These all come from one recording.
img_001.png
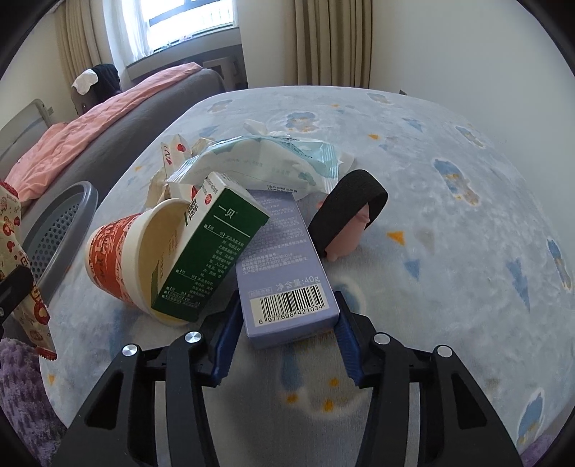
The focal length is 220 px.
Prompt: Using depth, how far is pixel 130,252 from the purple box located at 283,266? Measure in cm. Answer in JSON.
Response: {"estimate_cm": 7.7}

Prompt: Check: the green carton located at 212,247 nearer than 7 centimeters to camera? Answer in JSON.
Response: {"estimate": false}

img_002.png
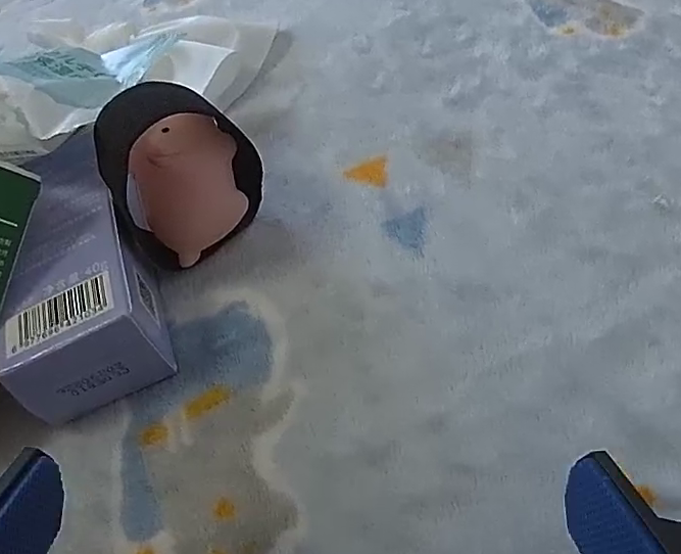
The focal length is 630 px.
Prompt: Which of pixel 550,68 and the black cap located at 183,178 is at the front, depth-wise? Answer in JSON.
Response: {"estimate": "black cap located at 183,178"}

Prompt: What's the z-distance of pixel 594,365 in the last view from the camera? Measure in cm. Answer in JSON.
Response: {"estimate_cm": 14.8}

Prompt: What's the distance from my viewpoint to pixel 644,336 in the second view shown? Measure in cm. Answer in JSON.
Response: {"estimate_cm": 14.9}

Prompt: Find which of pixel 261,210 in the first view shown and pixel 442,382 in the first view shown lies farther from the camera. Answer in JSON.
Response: {"estimate": "pixel 261,210 in the first view shown"}

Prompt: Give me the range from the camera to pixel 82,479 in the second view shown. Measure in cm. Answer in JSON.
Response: {"estimate_cm": 15.9}

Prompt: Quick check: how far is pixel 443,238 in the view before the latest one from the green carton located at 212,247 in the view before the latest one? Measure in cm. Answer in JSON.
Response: {"estimate_cm": 17.6}

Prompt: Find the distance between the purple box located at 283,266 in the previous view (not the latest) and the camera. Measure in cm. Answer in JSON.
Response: {"estimate_cm": 11.2}

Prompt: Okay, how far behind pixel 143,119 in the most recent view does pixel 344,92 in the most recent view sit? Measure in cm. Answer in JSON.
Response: {"estimate_cm": 8.5}

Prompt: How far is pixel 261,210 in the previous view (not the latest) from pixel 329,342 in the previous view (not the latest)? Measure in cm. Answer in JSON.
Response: {"estimate_cm": 8.4}

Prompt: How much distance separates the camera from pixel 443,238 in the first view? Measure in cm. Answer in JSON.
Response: {"estimate_cm": 15.5}

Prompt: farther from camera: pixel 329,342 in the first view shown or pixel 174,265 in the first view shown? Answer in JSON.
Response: {"estimate": "pixel 329,342 in the first view shown"}

